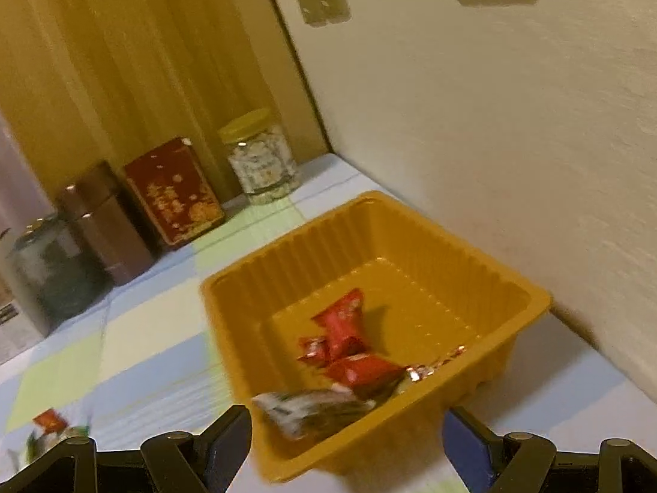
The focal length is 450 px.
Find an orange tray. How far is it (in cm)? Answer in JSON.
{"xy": [436, 296], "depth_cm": 40.6}
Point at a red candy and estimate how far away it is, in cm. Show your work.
Position in the image: (366, 375)
Opposite edges: (338, 360), (388, 386)
Size in pixels = √((388 − 338)² + (386 − 360)²) = 56 px
Physical size ≈ 4.4 cm
Depth = focal length × physical size / size in pixels = 450 × 4.4 / 56 = 35.4 cm
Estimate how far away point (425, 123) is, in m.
0.409
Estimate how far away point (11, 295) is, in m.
0.594
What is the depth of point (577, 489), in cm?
8.0
